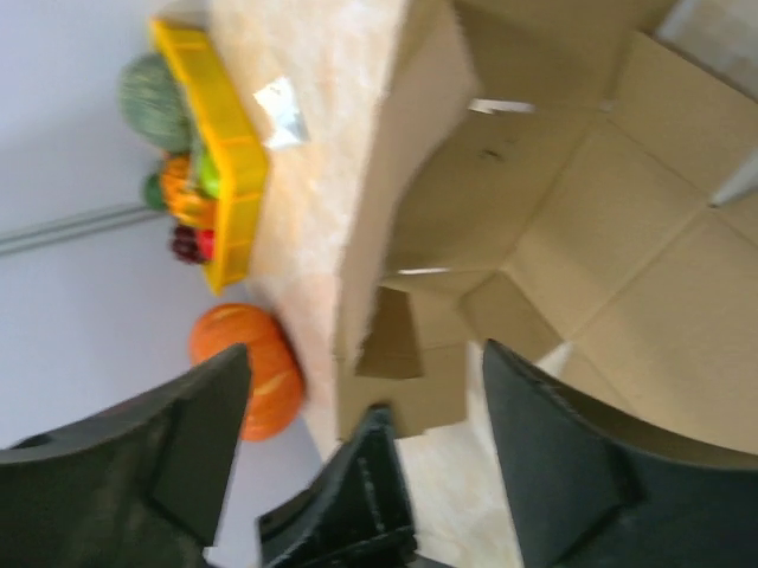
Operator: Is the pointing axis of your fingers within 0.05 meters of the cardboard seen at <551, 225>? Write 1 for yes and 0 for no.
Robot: 0
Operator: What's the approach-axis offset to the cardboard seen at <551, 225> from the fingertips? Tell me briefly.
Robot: 0.099 meters along the approach axis.
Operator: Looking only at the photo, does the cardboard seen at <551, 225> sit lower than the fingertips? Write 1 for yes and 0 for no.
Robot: 0.
